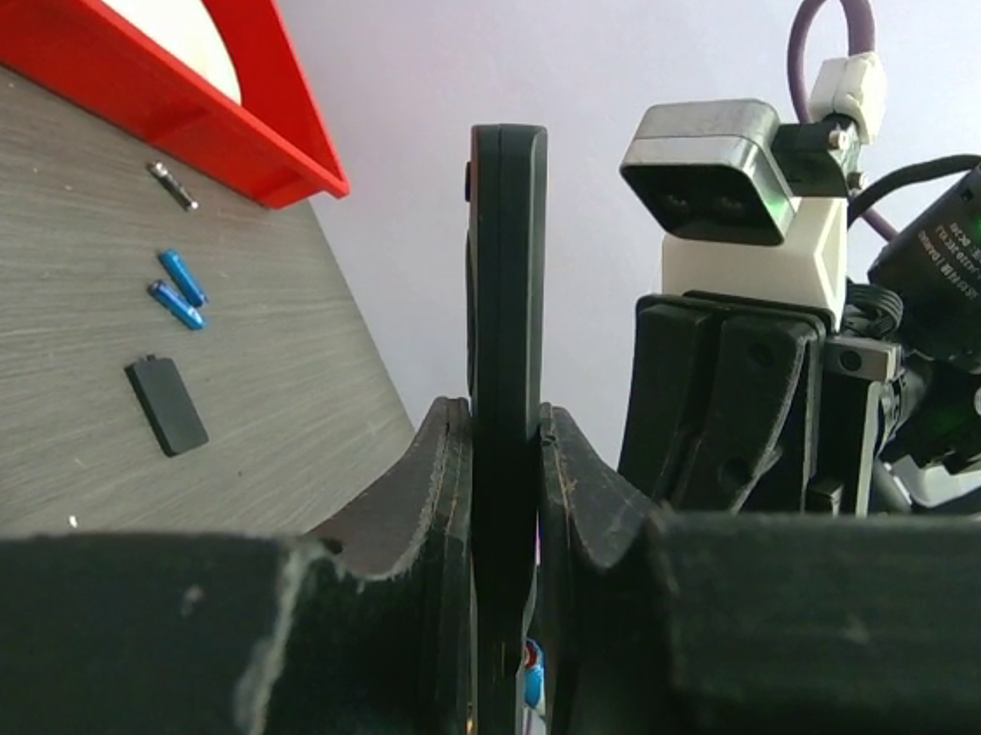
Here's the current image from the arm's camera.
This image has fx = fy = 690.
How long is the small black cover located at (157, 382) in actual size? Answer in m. about 0.059 m
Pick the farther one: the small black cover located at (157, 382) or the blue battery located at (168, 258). the blue battery
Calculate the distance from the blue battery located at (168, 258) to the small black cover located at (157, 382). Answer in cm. about 10.3 cm
